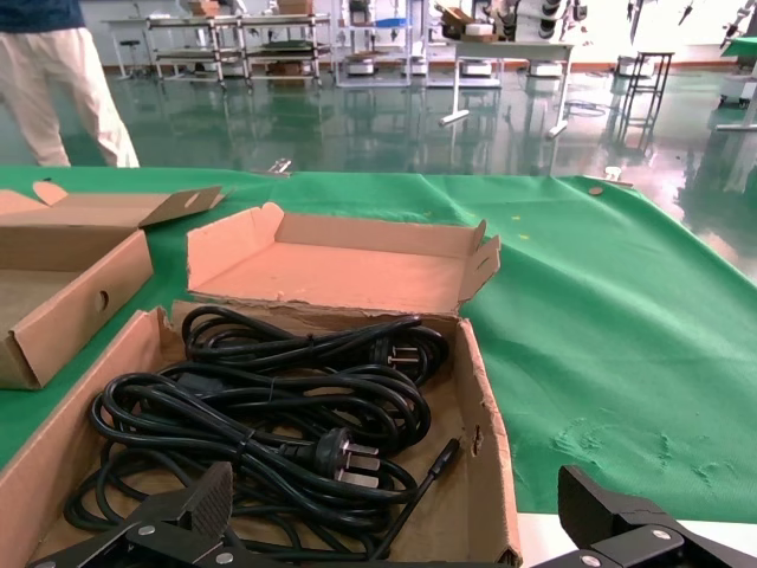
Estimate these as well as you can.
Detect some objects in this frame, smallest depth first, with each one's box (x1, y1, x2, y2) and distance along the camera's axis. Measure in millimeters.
white workbench: [518, 514, 757, 568], 241 mm
black power cable: [64, 306, 448, 562], 293 mm
open cardboard box: [0, 204, 520, 568], 439 mm
open cardboard box: [0, 182, 222, 389], 474 mm
white workbench: [440, 41, 575, 137], 2561 mm
black stool: [623, 51, 674, 115], 3413 mm
metal shelf cart: [331, 0, 413, 88], 3833 mm
metal shelf cart: [240, 14, 335, 86], 3845 mm
metal shelf cart: [147, 15, 244, 89], 4124 mm

